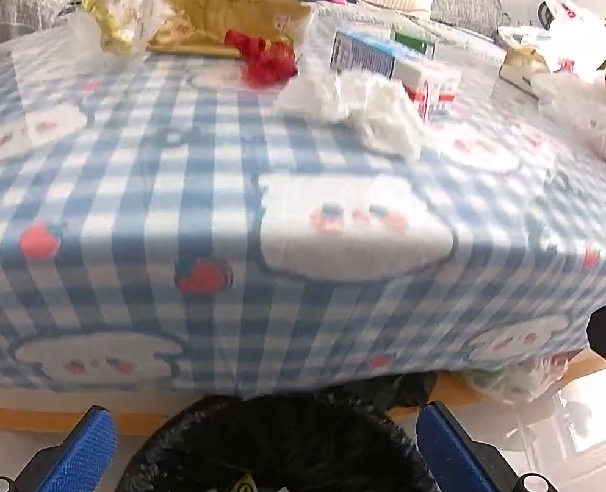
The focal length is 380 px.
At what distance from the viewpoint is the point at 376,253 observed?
0.178 m

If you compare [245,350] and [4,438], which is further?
[4,438]

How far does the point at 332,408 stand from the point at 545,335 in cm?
21.6

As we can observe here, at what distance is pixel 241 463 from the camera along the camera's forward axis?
0.365 m

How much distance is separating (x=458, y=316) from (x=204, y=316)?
16.4 cm

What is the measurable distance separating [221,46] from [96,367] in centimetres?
32.1

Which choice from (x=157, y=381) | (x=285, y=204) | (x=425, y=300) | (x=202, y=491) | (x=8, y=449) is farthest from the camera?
(x=8, y=449)

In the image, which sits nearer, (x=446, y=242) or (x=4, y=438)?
(x=446, y=242)

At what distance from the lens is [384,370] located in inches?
11.22

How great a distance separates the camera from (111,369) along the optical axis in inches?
8.42

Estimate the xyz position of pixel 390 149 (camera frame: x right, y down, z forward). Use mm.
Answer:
(56, -63, 233)

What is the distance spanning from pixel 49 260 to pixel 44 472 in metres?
0.111

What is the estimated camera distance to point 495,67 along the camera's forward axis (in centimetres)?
65.3

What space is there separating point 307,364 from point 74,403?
0.883 ft

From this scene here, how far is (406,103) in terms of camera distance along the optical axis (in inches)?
9.22

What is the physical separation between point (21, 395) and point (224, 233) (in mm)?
340

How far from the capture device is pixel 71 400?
0.313 metres

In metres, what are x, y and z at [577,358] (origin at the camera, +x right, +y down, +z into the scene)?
(0.482, 0.166, 0.501)

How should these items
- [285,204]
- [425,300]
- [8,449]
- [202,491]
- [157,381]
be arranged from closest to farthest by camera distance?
[285,204]
[425,300]
[157,381]
[202,491]
[8,449]

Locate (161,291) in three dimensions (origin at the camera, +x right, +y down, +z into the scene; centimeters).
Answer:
(-6.7, 2.0, 17.0)

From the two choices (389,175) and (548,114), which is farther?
(548,114)

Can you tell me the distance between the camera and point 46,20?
0.813 metres

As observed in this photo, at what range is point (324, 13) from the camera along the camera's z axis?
1028 millimetres
